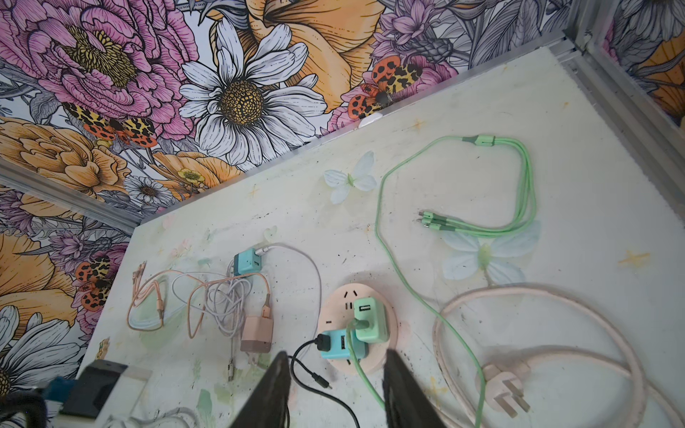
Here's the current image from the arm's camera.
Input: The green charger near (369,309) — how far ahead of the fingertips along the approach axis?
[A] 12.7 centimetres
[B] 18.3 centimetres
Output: [A]
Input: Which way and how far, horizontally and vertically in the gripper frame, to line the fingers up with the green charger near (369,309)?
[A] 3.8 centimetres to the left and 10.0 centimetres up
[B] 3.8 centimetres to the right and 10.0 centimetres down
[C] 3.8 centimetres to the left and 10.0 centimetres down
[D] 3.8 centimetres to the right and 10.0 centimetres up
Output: [B]
